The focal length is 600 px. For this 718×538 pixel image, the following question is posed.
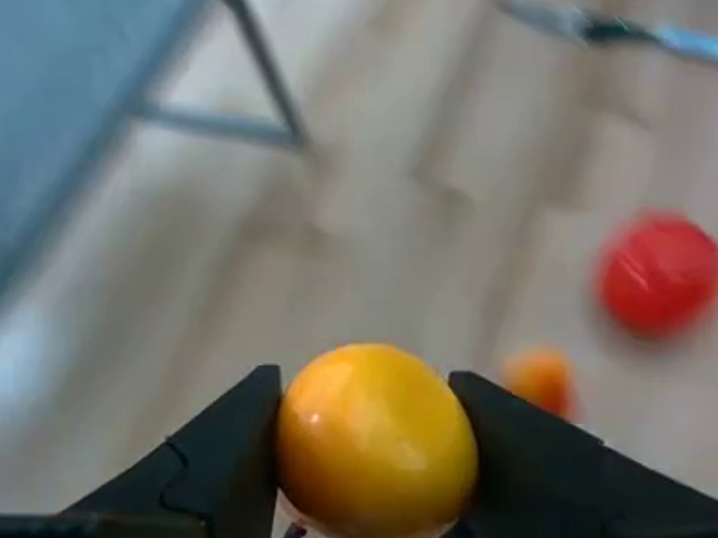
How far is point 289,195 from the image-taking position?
1.275 ft

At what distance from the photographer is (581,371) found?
293 mm

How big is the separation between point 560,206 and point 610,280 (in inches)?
2.92

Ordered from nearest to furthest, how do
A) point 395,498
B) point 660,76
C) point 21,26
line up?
point 395,498, point 21,26, point 660,76

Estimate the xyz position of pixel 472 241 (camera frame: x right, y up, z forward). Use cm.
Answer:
(6.3, 1.5, 34.3)

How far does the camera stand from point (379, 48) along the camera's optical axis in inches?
17.47

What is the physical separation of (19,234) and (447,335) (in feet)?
0.685

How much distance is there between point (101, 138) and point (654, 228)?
0.822ft

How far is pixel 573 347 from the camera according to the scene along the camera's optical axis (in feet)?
0.984

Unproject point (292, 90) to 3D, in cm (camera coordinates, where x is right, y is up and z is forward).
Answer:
(-5.0, 13.1, 44.0)

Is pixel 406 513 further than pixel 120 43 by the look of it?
No

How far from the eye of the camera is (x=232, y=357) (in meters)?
0.335

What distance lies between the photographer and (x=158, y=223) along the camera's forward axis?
1.312 ft

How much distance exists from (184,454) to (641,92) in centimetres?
38.2

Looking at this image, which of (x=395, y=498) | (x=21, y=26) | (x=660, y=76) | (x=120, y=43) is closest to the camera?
(x=395, y=498)

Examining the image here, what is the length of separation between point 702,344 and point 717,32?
213 mm

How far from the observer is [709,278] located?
26.4 cm

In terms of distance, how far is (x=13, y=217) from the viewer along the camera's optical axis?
233 mm

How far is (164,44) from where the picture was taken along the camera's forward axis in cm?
27.7

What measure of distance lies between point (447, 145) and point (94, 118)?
21.4cm

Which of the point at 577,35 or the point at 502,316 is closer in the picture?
the point at 502,316

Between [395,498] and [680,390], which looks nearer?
[395,498]

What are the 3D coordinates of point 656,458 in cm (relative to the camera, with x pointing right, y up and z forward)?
(13.0, -8.3, 26.8)
